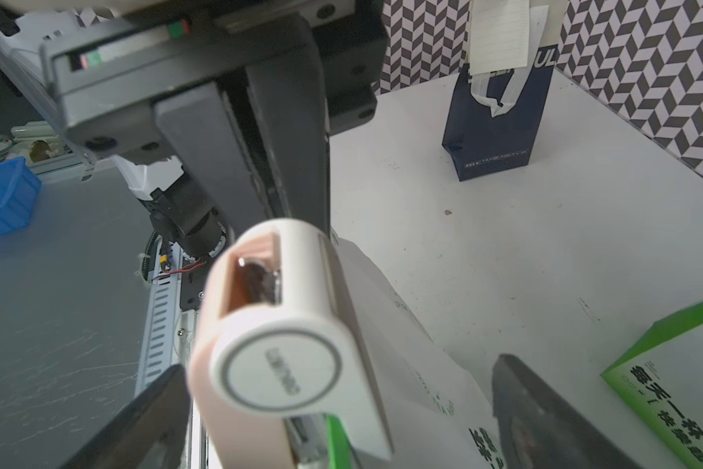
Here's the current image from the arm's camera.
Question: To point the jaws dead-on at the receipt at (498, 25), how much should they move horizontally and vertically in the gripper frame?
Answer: Go 0.208 metres right and 0.071 metres up.

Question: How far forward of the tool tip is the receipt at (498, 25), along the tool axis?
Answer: Something like 0.374 metres.

